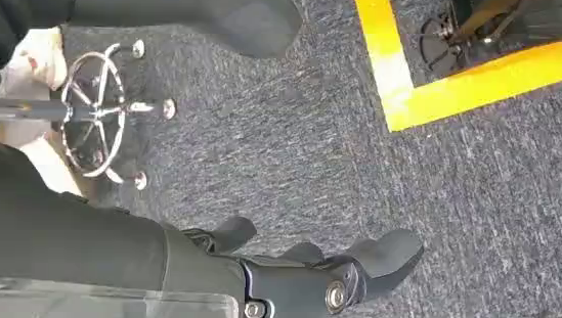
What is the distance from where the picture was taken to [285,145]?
34.57 inches

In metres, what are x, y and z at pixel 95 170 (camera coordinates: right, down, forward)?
(-0.472, 0.028, 1.156)

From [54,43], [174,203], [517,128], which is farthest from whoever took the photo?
[54,43]

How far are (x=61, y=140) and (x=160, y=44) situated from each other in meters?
0.395

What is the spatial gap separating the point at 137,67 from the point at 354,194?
0.685 m

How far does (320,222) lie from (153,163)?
492mm

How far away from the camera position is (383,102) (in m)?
0.751

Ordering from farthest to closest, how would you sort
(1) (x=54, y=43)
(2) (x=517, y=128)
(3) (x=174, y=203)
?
(1) (x=54, y=43), (3) (x=174, y=203), (2) (x=517, y=128)

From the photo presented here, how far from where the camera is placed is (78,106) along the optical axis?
45.71 inches

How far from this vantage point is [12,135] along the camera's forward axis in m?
1.119

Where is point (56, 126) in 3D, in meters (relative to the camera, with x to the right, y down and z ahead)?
(-0.616, -0.091, 1.242)

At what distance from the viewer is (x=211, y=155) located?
99.8cm

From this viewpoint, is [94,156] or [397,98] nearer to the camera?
[397,98]

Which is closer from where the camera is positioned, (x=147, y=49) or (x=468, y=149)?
(x=468, y=149)

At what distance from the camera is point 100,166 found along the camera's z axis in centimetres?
117.1

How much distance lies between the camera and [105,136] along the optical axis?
45.66 inches

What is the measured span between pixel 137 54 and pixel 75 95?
0.226 m

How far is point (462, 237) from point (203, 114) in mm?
608

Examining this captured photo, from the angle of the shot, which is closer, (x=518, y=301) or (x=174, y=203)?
(x=518, y=301)

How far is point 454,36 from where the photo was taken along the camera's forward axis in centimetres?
59.4

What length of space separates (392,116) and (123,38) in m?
0.791

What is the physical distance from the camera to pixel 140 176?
1135 millimetres

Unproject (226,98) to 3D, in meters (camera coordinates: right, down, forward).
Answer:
(-0.117, -0.133, 0.969)
